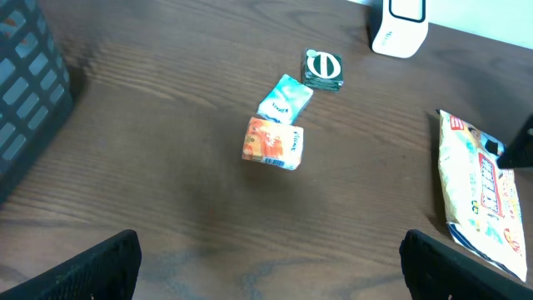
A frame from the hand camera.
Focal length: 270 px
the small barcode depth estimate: 34.7 centimetres
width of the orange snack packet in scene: 7.5 centimetres
